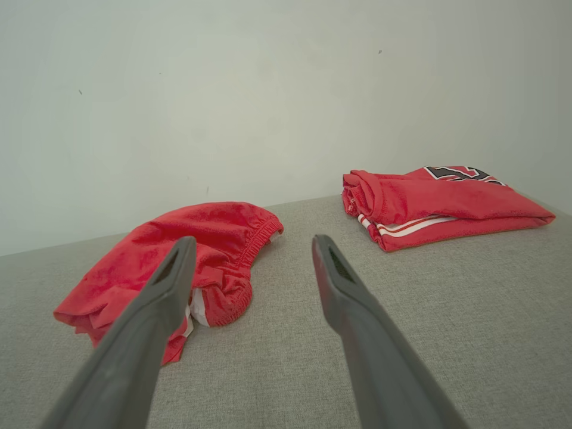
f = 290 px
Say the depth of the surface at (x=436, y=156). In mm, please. Around 636 mm.
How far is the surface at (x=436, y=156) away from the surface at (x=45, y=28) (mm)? Around 787 mm.
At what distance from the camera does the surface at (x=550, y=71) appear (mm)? Around 582 mm.
